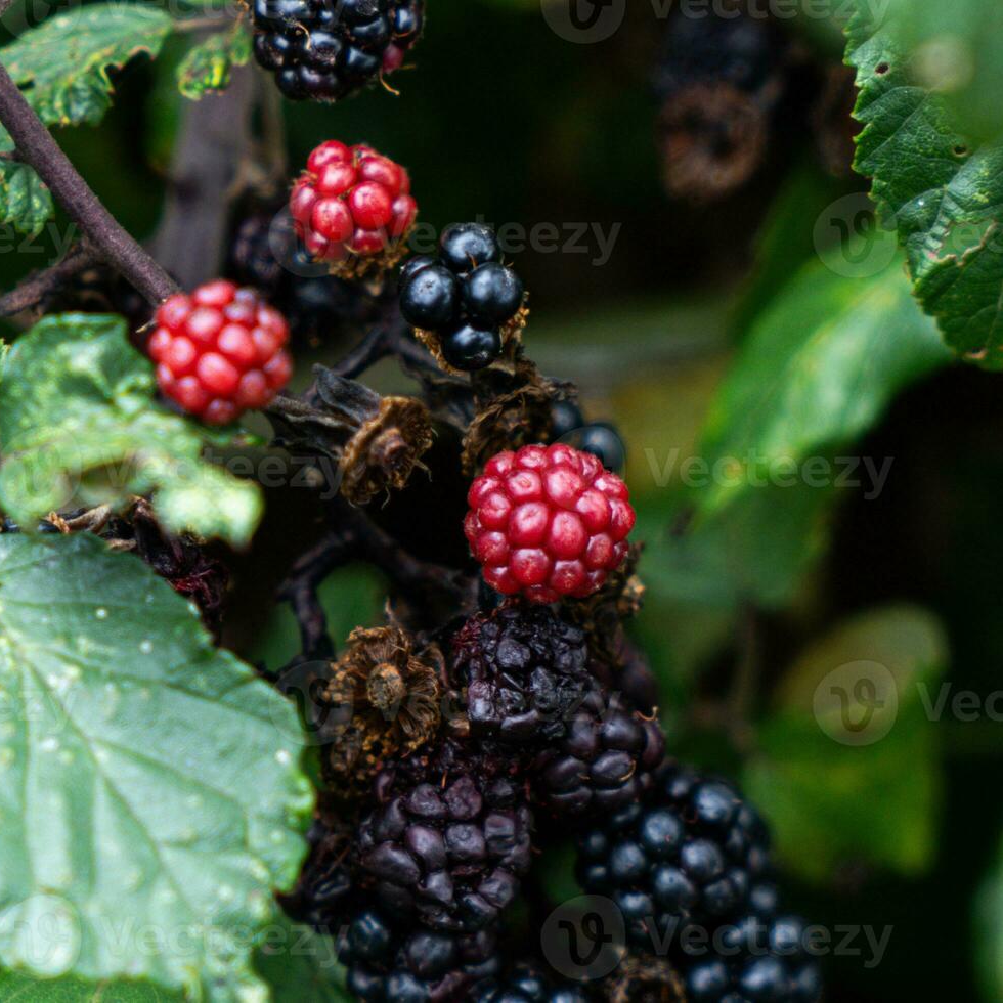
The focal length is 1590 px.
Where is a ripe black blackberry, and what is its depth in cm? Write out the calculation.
Location: (677, 858)
Opposite edges: (591, 892), (762, 822)
Span in pixels = √((762 - 591)² + (892 - 822)²) = 185 px
Physical span ≈ 1.8 cm
Distance from the camera = focal length × physical span / span in pixels = 1590 × 1.8 / 185 = 15.5 cm
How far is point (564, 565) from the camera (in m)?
0.146
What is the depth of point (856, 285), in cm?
21.1
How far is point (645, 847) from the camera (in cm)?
15.7
